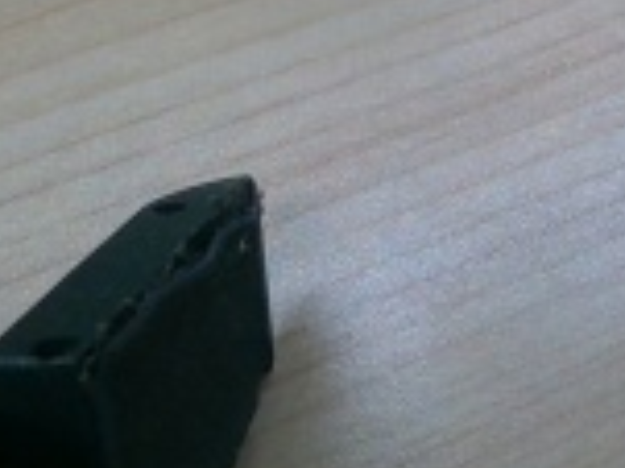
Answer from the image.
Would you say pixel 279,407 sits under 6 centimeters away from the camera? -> no
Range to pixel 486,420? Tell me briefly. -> I'd estimate 10.1 centimeters.
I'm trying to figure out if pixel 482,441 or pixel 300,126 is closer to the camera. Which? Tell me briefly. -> It looks like pixel 482,441 is nearer.
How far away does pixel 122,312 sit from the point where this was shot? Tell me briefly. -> That's 7.1 centimeters.
